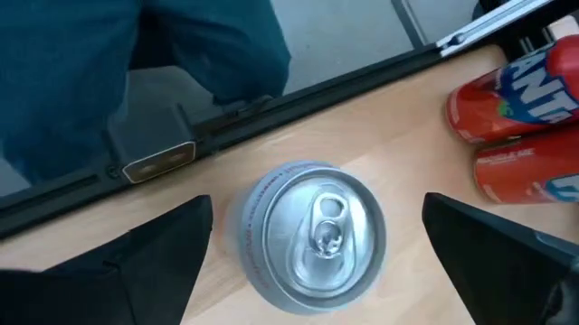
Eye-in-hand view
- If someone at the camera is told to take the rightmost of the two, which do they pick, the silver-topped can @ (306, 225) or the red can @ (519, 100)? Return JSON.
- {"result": "the red can"}
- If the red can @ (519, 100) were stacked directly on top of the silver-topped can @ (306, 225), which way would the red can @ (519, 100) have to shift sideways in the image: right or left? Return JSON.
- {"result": "left"}
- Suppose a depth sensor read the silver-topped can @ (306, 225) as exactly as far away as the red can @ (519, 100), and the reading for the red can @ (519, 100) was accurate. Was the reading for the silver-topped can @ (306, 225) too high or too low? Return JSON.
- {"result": "too high"}
